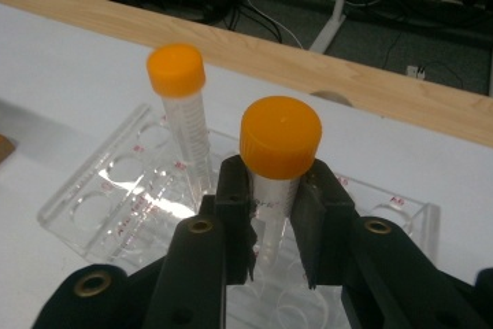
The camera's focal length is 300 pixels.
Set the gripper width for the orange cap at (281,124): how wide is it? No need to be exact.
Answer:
20 mm, roughly.
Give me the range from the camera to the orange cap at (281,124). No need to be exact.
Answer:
The orange cap at (281,124) sits about 75 mm away.
